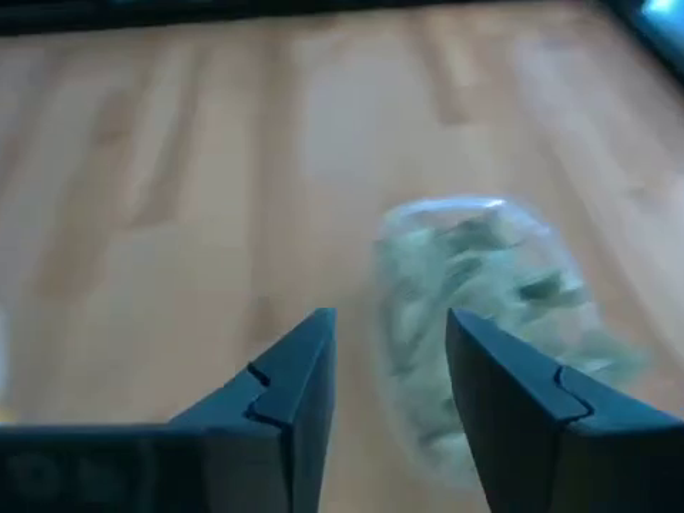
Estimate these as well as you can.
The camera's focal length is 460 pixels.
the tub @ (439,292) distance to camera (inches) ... 8.5
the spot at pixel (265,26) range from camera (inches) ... 18.7
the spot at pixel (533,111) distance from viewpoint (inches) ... 14.6
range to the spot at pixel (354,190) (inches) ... 12.8
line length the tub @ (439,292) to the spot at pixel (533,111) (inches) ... 9.2
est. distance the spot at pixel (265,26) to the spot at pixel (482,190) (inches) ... 11.9
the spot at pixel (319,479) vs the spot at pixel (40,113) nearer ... spot at pixel (319,479)
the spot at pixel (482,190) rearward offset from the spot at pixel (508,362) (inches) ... 9.6
